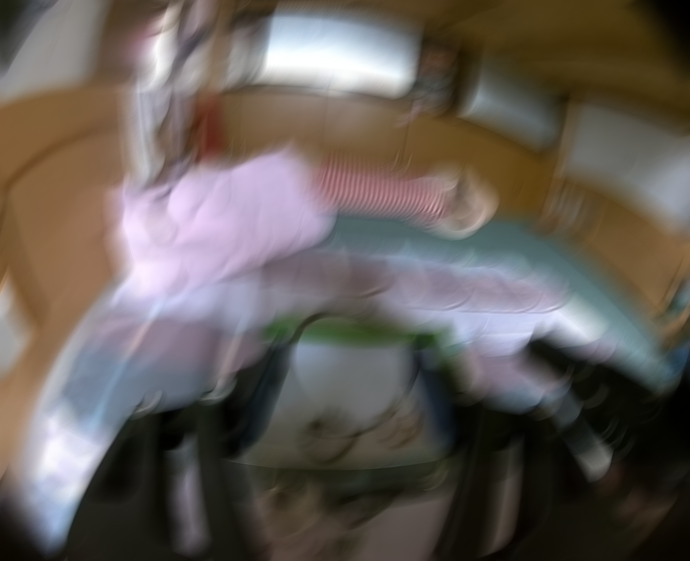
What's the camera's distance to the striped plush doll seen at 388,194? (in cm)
Approximately 98.8 cm.

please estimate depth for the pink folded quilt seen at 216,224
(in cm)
Approximately 52.1 cm.

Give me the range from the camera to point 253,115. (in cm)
Approximately 95.6 cm.

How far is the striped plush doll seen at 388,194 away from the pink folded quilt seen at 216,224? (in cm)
Approximately 67.6 cm.

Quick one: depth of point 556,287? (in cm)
Approximately 71.6 cm.

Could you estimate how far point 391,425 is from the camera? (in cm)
Approximately 31.4 cm.

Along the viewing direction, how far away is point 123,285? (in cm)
Approximately 44.5 cm.

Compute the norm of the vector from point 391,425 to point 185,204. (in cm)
Approximately 58.6 cm.

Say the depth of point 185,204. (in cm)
Approximately 50.1 cm.

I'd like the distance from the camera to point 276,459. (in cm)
Approximately 20.0 cm.

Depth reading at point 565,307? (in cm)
Approximately 59.3 cm.

